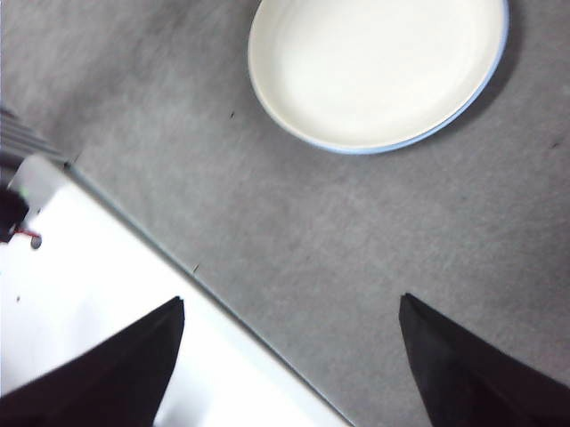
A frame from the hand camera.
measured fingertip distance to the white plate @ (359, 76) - 27.8 cm
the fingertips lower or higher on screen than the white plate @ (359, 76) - lower
